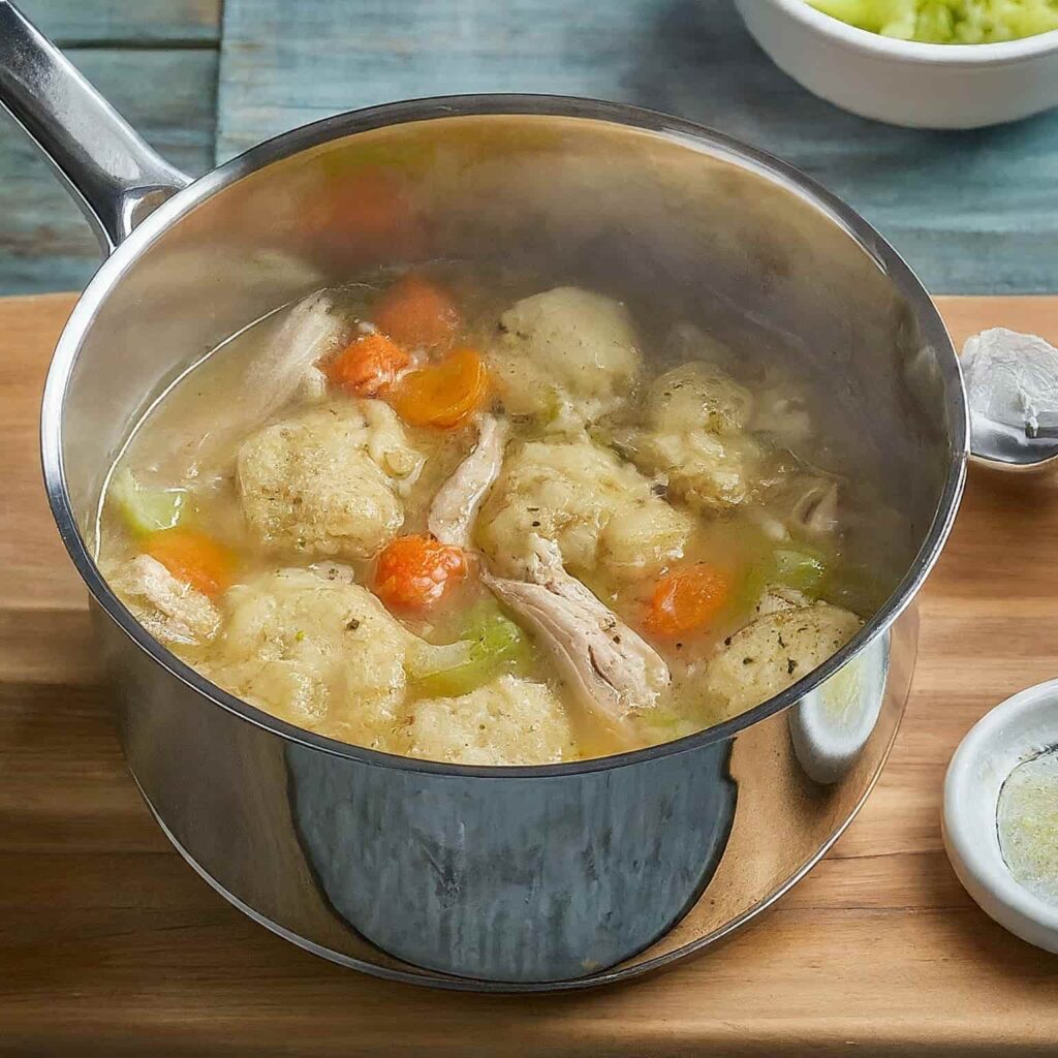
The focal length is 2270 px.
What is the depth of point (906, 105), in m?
0.706
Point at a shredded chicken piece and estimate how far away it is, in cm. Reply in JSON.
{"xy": [585, 642], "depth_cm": 48.7}
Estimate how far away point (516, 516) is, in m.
0.513
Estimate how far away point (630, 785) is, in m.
0.421
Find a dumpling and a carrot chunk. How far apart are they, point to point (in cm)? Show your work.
Dumpling: at (579, 512), depth: about 51.2 cm
Carrot chunk: at (443, 392), depth: about 55.0 cm
Offset in the image plane: about 4.4 cm
Depth offset = 55.0 - 51.2 = 3.8 cm
Distance = sqrt(offset in the image plane^2 + depth offset^2) = sqrt(4.4^2 + 3.8^2) = 5.8 cm
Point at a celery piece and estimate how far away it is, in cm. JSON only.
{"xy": [470, 655], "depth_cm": 49.5}
